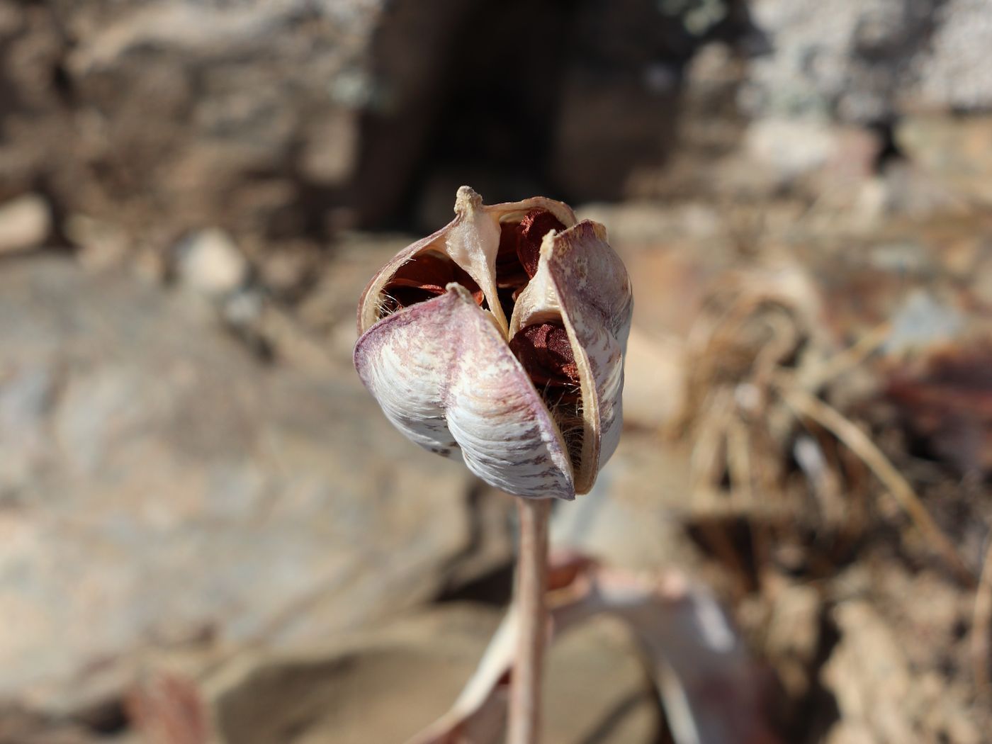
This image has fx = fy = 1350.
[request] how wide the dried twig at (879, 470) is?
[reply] 0.002 m
